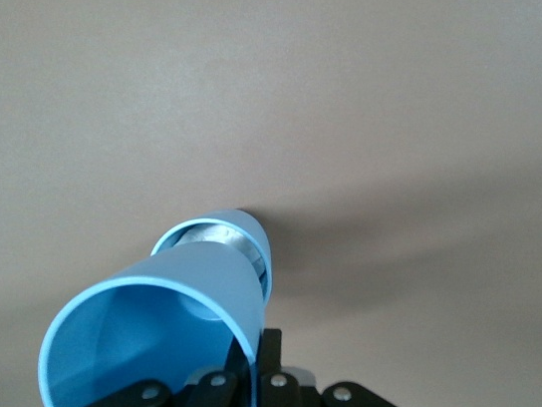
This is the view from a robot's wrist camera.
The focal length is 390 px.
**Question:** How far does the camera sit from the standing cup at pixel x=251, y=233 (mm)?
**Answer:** The camera is 247 mm from the standing cup at pixel x=251, y=233.

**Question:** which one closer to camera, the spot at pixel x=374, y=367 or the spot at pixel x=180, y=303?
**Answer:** The spot at pixel x=180, y=303 sits closer.

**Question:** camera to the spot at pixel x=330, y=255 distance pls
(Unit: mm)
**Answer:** Somewhere near 343 mm.

